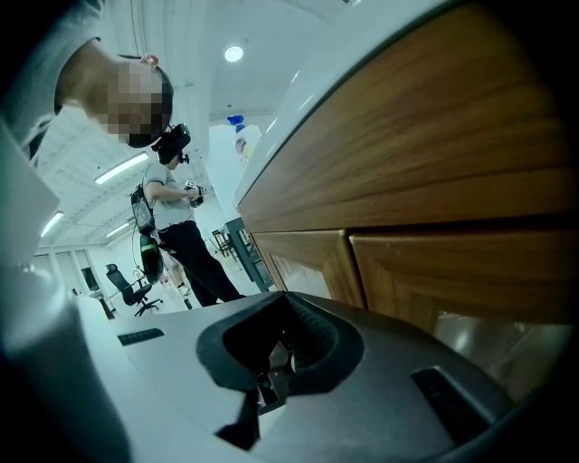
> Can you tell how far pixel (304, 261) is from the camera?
15.3 cm.
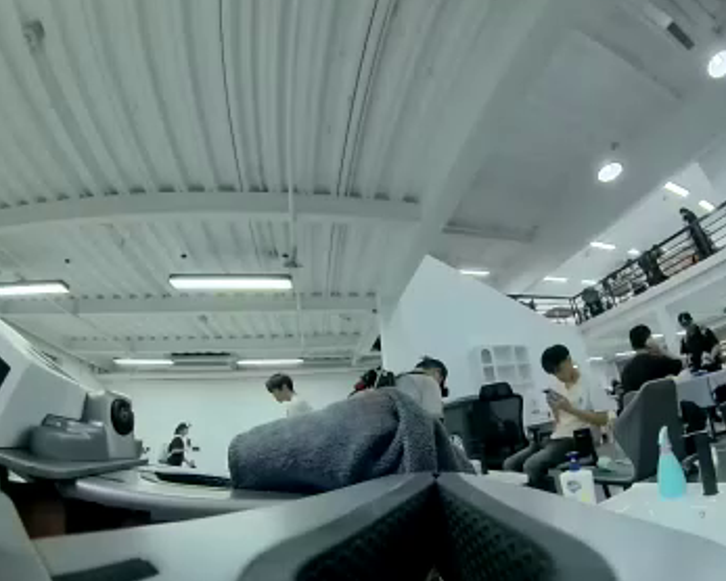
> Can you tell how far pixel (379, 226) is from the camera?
294.0 cm.
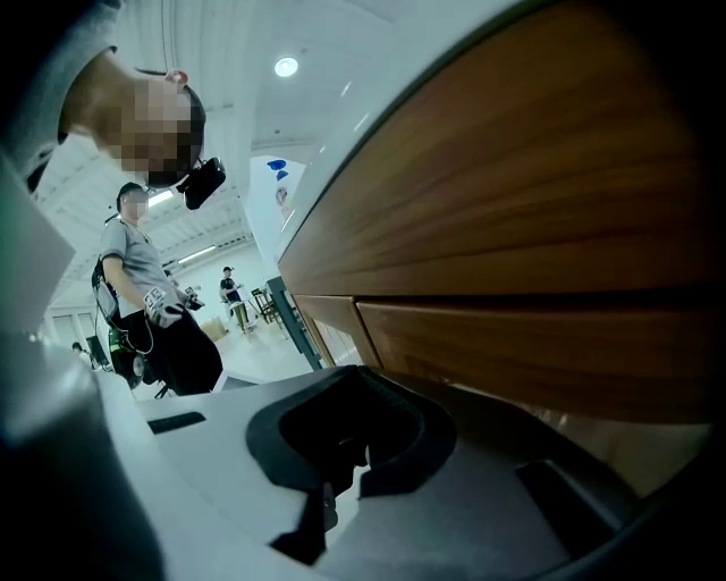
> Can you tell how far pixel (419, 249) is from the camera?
6.4 cm.
